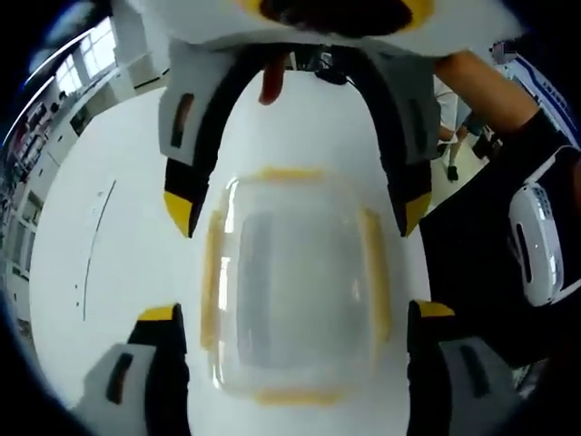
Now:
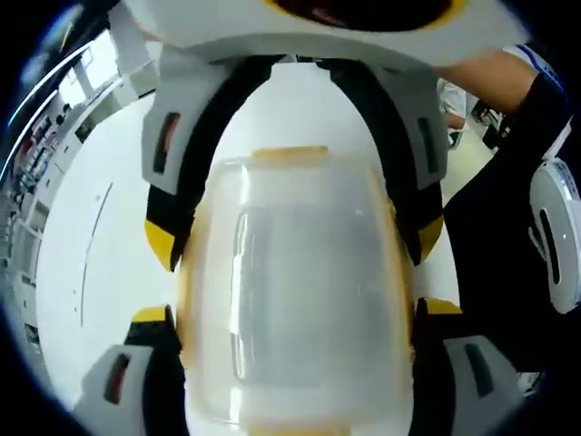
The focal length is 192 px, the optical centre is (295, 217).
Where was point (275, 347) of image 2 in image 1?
[272, 333]
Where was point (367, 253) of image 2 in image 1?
[349, 259]
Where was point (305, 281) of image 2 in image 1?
[298, 279]
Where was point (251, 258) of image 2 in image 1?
[254, 259]
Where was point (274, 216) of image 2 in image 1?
[274, 225]
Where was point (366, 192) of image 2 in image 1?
[352, 207]
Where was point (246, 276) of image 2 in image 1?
[249, 274]
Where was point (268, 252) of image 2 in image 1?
[268, 255]
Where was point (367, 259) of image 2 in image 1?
[349, 264]
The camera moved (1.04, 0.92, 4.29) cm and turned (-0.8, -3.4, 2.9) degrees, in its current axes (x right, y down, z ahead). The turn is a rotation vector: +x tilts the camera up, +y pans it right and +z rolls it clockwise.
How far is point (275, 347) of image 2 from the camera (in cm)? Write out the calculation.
Same point in image 1: (272, 333)
Lens distortion: too large to triangulate
Depth ≈ 14.9 cm
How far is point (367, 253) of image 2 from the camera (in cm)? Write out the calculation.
Same point in image 1: (349, 259)
Lens distortion: small
Without the rotation = (349, 259) rotated by (0.8, 3.4, -2.9) degrees = (363, 254)
Disparity in x = 363 − 367 = -4 px, too small to triangulate
Depth ≈ 19.0 cm
